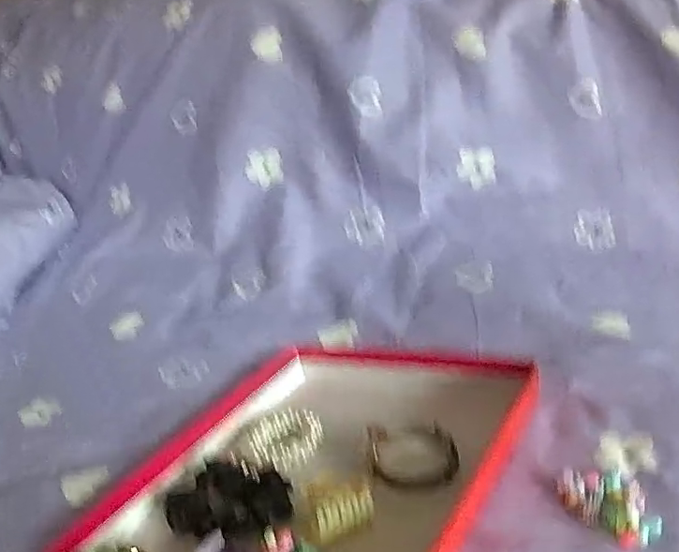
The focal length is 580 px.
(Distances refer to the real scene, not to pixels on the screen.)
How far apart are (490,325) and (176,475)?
10.88 inches

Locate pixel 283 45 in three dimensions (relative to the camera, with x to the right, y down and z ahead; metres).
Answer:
(-0.060, -0.275, 0.640)

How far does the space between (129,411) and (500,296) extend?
1.099 ft

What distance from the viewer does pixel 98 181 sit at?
78.0cm

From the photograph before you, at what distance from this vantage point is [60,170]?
0.81 meters

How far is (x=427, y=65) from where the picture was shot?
0.62 meters

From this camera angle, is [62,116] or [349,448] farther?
[62,116]

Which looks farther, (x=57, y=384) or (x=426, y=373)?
(x=57, y=384)

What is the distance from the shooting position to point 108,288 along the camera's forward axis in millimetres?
681

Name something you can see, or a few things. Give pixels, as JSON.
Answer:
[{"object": "colourful bead bracelet", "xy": [613, 502]}]

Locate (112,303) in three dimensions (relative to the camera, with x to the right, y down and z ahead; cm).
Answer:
(-26.8, 2.3, 65.1)

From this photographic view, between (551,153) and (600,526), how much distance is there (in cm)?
42.9

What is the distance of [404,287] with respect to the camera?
0.56 metres

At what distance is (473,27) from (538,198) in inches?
8.29

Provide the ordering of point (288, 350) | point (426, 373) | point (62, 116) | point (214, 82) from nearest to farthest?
point (426, 373), point (288, 350), point (214, 82), point (62, 116)

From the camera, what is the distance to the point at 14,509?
1.119ft

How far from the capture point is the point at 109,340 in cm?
58.1

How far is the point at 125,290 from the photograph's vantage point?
0.67 m
